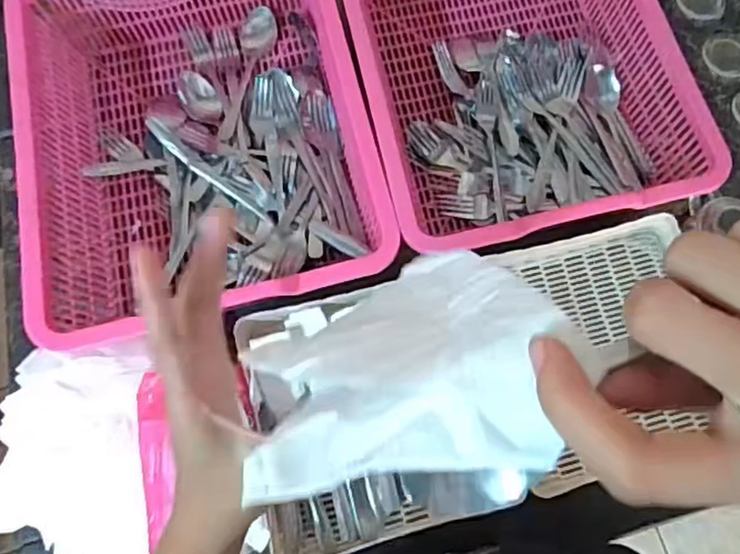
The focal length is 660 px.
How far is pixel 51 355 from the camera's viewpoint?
1.848 ft

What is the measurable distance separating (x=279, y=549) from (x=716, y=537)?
96.3 cm

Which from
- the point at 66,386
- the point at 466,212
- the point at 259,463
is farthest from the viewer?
the point at 466,212

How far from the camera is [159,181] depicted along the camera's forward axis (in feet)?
2.304

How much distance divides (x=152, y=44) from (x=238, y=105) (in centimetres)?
12.5

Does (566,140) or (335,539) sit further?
(566,140)

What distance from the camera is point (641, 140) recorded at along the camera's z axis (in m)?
0.663

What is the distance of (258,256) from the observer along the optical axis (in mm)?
662

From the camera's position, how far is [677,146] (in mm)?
622

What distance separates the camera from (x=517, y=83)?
26.42 inches

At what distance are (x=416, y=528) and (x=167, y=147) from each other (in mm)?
439

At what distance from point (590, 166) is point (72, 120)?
533mm

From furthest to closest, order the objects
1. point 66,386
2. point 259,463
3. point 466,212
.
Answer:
1. point 466,212
2. point 66,386
3. point 259,463

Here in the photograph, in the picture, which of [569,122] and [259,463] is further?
[569,122]

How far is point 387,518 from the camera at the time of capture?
0.596 m

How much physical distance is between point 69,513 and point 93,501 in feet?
0.066

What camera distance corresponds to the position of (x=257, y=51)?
728 millimetres

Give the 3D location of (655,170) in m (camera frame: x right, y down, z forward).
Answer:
(0.300, -0.112, 0.653)

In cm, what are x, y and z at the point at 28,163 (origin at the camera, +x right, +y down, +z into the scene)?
(-29.7, -10.3, 60.6)

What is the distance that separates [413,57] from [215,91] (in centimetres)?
22.1

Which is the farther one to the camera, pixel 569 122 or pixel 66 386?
pixel 569 122

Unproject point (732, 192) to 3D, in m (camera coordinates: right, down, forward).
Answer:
(0.353, -0.082, 0.599)

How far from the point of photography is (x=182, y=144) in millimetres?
683
